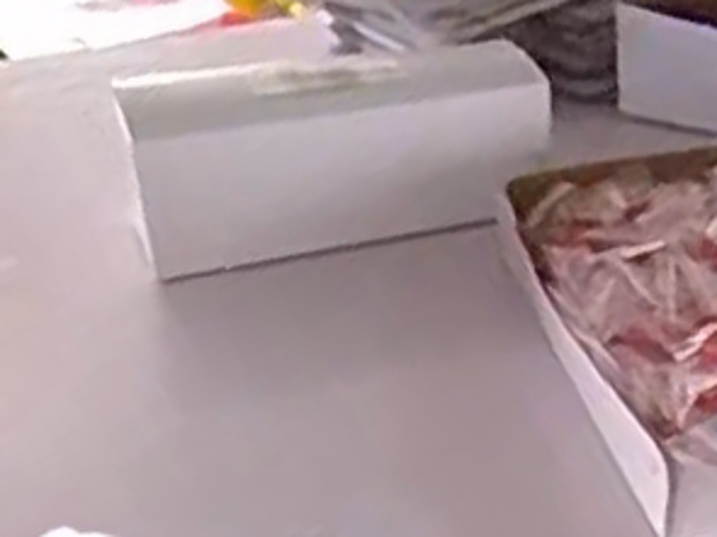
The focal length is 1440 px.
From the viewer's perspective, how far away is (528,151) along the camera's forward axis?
105.7 cm

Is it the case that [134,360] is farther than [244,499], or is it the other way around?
[134,360]

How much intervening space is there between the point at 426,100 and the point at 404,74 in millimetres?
25

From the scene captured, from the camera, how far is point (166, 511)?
91.0 cm

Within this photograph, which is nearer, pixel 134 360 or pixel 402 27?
pixel 134 360

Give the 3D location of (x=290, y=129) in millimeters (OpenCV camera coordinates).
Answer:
(-46, -97, 1050)

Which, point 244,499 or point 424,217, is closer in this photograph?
point 244,499

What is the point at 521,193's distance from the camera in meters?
1.000

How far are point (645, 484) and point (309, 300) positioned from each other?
0.341 m

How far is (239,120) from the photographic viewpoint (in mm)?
1046

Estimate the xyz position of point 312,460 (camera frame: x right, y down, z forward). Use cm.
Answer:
(-2.9, 12.1, 92.3)

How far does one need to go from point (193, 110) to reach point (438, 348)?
0.235 m

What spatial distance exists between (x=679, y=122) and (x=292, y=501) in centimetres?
50.9

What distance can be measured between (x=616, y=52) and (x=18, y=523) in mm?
621

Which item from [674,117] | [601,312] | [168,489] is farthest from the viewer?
[674,117]

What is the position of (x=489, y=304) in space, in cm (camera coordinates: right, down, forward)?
(9.2, 2.5, 102.4)

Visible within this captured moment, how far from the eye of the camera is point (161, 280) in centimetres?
104.5

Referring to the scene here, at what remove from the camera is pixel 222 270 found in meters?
1.042

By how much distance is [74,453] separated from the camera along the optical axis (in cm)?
96.2

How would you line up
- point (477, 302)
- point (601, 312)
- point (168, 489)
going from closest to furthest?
point (601, 312)
point (168, 489)
point (477, 302)

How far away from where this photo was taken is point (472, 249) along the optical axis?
3.437 ft

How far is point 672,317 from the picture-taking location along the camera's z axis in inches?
32.58

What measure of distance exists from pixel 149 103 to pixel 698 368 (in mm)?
448
